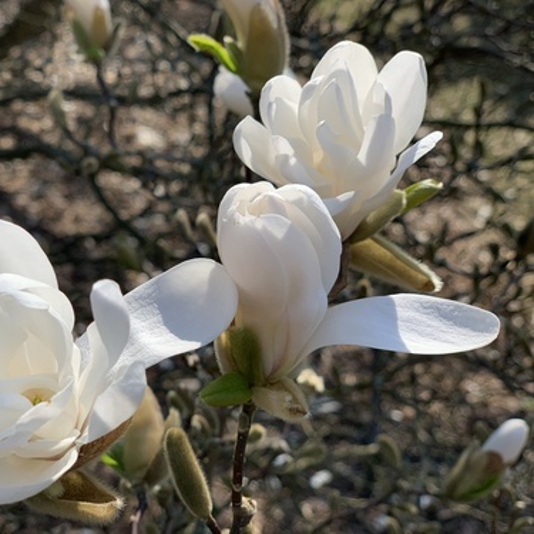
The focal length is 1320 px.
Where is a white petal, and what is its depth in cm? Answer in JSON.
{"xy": [406, 325], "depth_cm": 37.4}
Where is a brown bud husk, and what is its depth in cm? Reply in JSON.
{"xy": [79, 500], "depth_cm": 37.2}
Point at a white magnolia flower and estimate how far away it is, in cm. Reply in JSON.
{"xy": [39, 359], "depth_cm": 36.1}
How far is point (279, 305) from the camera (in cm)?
37.4
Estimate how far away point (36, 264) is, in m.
0.374
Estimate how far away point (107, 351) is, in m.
0.346
